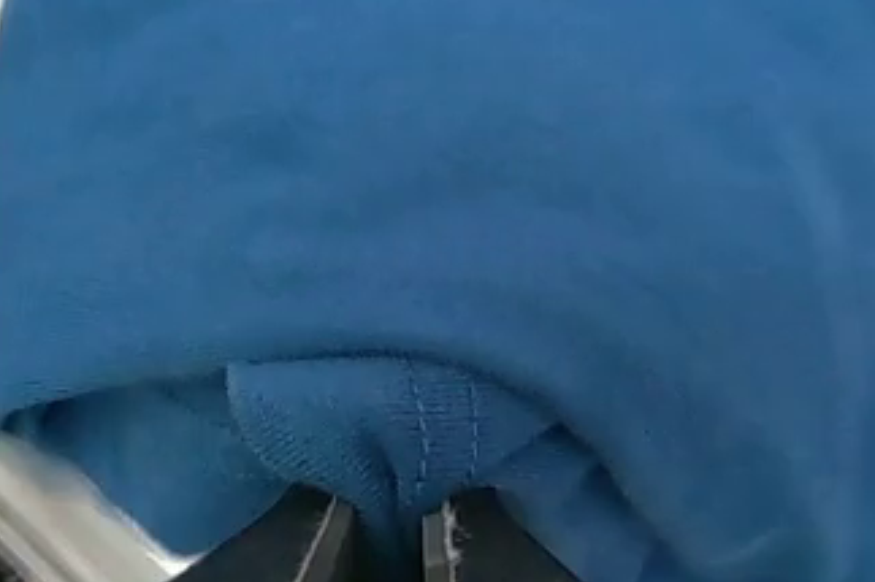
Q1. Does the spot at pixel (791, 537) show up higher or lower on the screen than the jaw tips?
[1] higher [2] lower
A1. 2

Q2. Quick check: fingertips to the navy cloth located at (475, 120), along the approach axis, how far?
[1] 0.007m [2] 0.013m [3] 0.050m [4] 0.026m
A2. 4

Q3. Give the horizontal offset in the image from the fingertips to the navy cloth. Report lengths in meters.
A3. right: 0.010m

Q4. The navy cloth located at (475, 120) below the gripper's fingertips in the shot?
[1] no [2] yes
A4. 1

